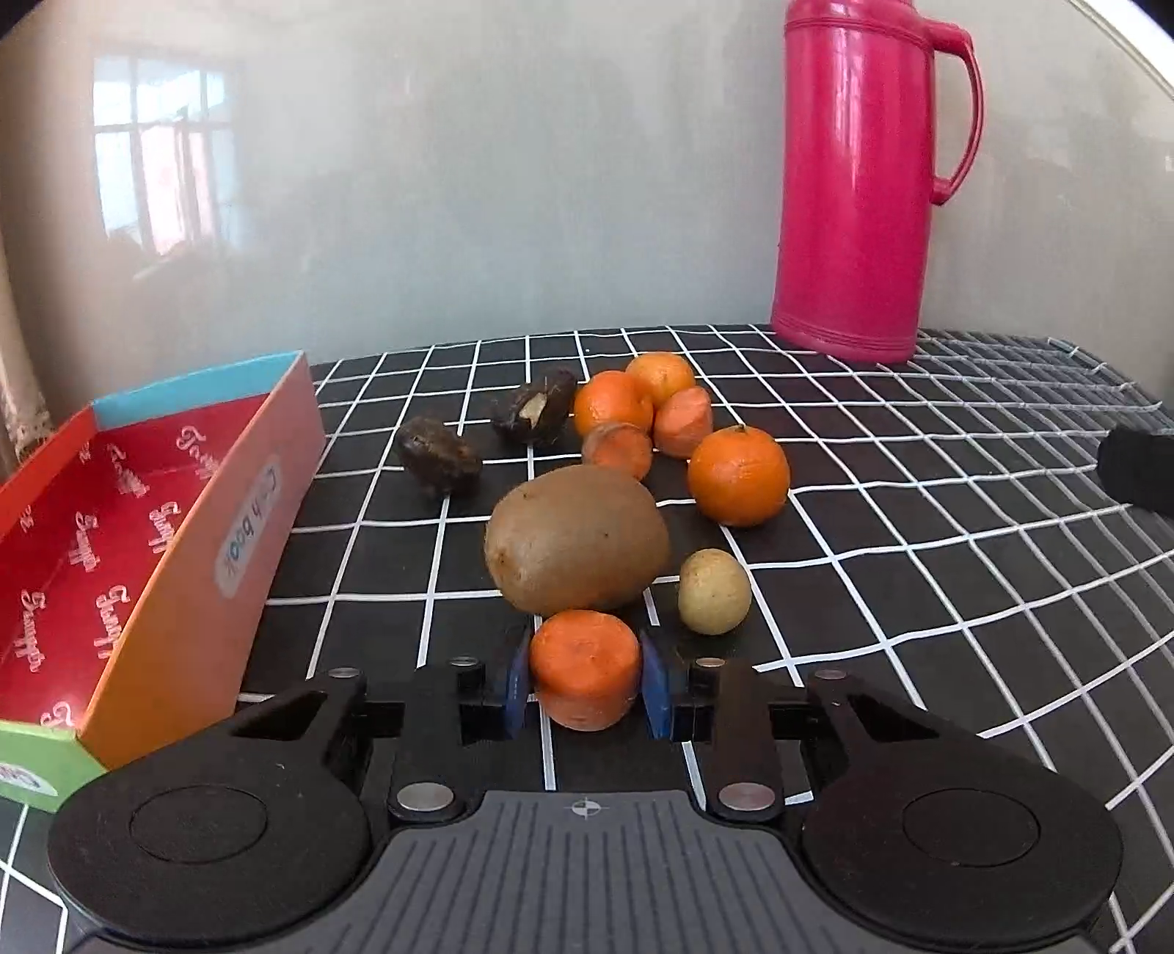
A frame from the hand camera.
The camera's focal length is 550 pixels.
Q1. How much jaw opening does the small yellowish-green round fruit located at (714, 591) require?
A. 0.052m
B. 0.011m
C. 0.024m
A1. C

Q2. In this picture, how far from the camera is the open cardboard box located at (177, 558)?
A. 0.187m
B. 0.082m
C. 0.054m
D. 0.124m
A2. D

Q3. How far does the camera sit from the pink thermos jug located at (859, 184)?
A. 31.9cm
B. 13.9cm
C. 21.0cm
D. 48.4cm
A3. A

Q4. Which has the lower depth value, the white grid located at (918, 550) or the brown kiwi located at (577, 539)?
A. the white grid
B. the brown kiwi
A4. B

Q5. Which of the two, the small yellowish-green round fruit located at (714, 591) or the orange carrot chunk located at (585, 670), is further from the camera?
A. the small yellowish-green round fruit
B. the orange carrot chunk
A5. A

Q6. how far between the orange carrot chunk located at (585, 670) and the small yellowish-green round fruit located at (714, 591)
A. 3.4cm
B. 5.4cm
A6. B

